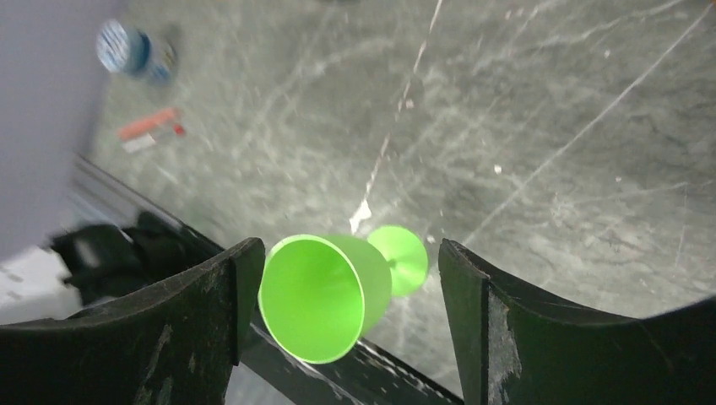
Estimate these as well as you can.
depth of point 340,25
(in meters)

Around 0.416 m.

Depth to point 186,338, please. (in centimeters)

Close to 8.4 cm.

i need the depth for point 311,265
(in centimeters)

I'd say 28.7 cm.

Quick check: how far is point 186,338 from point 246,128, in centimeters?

Around 42.7 cm, point to point.

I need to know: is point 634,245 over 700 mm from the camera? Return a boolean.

false

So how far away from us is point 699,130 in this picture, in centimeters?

I'd say 28.5 cm.

